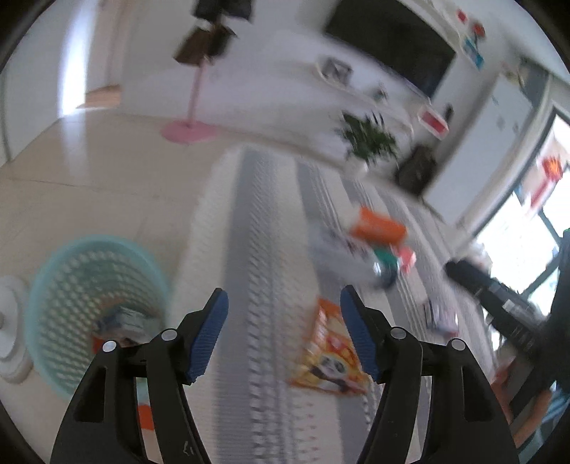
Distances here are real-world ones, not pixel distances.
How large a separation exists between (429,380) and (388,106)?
1850mm

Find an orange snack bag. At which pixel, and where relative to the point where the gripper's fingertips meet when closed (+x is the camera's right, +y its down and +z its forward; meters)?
(331,353), offset (0.051, 0.095, 0.084)

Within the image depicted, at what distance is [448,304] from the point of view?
0.350 meters

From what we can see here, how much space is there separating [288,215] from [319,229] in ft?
0.286

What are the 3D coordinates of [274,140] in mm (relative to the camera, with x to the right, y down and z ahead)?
(-77, -728, 1569)

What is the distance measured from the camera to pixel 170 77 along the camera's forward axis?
1.092m

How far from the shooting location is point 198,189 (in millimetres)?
911

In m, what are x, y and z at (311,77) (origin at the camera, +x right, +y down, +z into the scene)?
(0.187, -1.113, 1.249)

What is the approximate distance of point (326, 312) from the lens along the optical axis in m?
0.252

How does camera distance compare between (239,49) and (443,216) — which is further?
(443,216)

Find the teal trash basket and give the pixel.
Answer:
(67, 285)

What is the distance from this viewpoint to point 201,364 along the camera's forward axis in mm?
69

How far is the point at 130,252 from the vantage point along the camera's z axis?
0.911ft

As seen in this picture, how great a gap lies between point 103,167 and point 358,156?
5.262 ft

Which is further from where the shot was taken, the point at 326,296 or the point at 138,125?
the point at 138,125

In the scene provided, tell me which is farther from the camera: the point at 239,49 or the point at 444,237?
the point at 239,49

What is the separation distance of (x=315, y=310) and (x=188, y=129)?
1.416 m

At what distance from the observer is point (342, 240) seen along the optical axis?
0.278 m

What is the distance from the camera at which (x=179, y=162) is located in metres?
0.999

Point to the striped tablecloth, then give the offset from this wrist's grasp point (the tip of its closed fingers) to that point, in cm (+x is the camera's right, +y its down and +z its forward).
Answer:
(249, 250), offset (-4.5, -1.7, 14.3)

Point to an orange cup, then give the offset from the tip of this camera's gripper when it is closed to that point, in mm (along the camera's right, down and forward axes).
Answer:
(377, 226), offset (152, -50, 208)
